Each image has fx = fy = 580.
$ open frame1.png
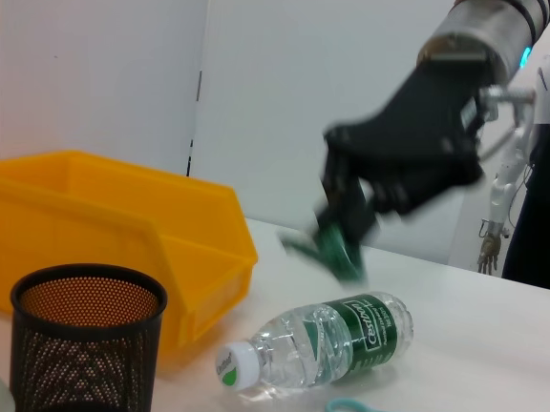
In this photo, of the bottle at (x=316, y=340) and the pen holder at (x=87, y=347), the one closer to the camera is the pen holder.
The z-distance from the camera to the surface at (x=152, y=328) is 0.310 meters.
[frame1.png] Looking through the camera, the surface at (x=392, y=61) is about 0.784 meters away.
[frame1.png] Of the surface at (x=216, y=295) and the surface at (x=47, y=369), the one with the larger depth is the surface at (x=216, y=295).
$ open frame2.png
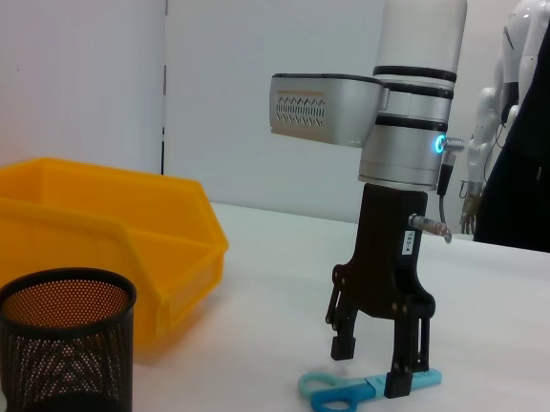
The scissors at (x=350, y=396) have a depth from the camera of 0.441 meters.
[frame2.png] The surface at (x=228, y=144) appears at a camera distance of 0.895 meters.
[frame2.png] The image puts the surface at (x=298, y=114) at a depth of 0.367 meters.
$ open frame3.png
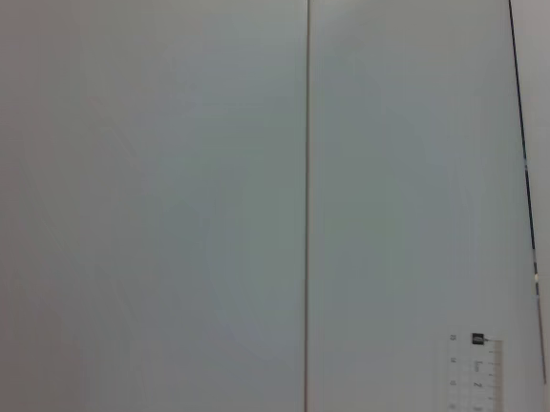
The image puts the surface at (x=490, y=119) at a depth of 0.758 meters.
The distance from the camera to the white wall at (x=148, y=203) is 0.438 meters.
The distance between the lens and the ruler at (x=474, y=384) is 0.657 meters.
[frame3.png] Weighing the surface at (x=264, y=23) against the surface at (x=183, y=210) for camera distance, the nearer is the surface at (x=183, y=210).
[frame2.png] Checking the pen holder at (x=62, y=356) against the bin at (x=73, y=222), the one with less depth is the pen holder.
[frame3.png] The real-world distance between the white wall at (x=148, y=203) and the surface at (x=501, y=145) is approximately 0.513 meters.
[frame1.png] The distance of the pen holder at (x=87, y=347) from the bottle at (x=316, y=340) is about 0.189 meters.
